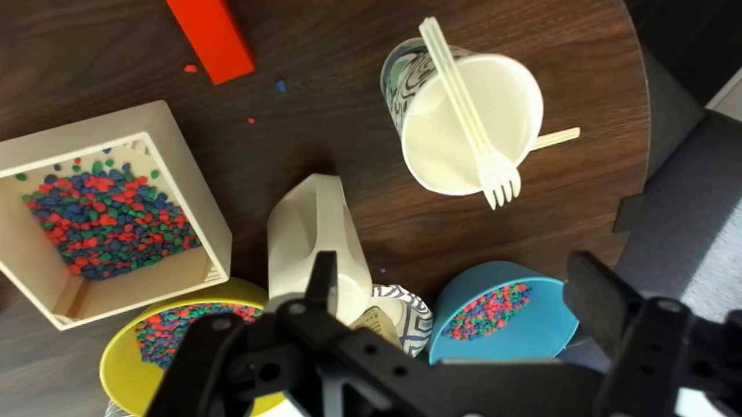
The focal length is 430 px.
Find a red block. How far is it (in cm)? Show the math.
Location: (204, 18)
Endpoints: (192, 45), (234, 22)
Size in the image = sqrt((234 - 192)**2 + (45 - 22)**2) = 48 px
Physical size ~ 3.0 cm
Distance = focal length * physical size / size in the image = 430 * 3.0 / 48 = 26.9 cm
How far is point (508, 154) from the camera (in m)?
0.271
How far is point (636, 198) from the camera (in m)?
0.481
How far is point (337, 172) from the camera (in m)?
0.387
